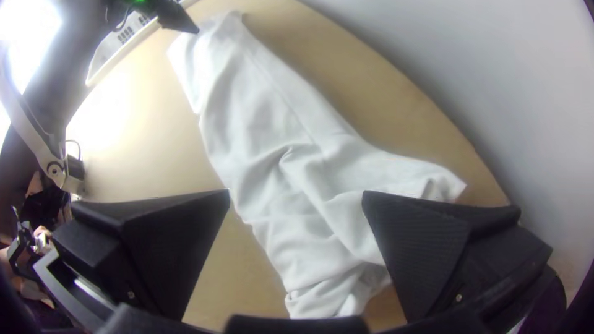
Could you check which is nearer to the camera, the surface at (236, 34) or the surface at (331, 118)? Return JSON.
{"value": "surface at (331, 118)"}
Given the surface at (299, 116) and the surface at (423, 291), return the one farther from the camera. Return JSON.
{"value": "surface at (299, 116)"}
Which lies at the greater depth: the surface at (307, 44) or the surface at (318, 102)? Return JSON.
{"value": "surface at (307, 44)"}
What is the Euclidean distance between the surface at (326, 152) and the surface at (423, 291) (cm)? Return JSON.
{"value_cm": 21.5}
